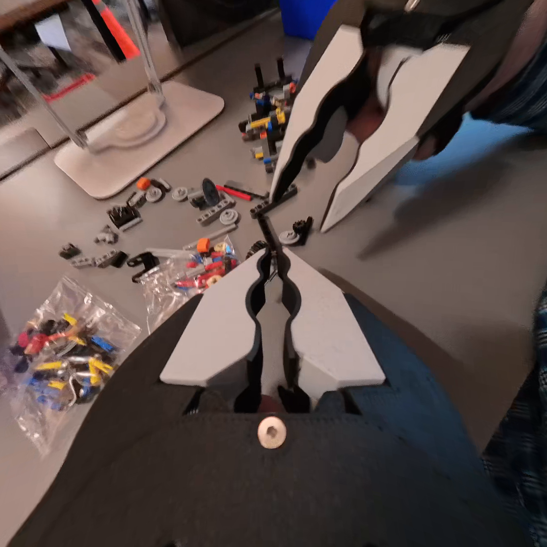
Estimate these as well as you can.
the spot at pixel (132, 38) distance to camera	2.864 meters
point-to-point distance the spot at pixel (377, 205)–the spot at pixel (132, 38)	4.329 meters
the spot at pixel (125, 342) observed depth	0.184 meters
estimated 3D distance, the spot at pixel (519, 476) to the spot at pixel (125, 342)	0.282 meters
depth difference (the spot at pixel (377, 205) farther than the spot at pixel (519, 476))	0.071 meters
farther item, the spot at pixel (388, 473) vs the spot at pixel (431, 132)	the spot at pixel (431, 132)
depth to the spot at pixel (278, 141)	0.269 meters
est. distance the spot at pixel (388, 473) to the spot at pixel (431, 132)	0.141 meters
